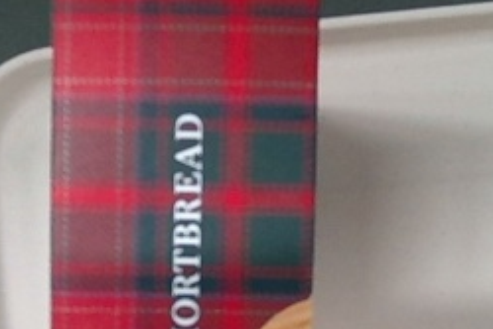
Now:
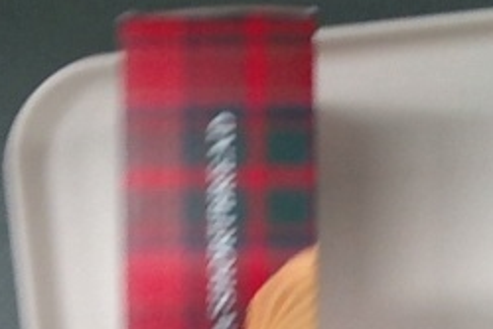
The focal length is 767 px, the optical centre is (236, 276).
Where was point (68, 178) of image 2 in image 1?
[16, 182]
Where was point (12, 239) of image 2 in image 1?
out of view
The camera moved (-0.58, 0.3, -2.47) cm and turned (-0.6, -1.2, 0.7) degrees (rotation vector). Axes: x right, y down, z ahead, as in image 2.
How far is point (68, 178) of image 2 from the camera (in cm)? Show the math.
Match in image 1: (16, 182)
Lens distortion: small
Without the rotation = (16, 182) rotated by (0.6, 1.2, -0.7) degrees = (32, 177)
Disparity in x = 32 − 68 = -36 px
Pixels from centre = 32 − 236 = -204 px
Depth = (focal length × move right − pixels from centre × move ahead) / disparity = (767 × (-0.58) − (-204) × (-2.47)) / (-36) = (-444.86 − 503.88) / (-36) = -948.74 / (-36) = 26.4 cm
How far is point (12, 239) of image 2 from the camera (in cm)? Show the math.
Match in image 1: out of view, so can't triangulate
Depth ≈ 26.4 cm
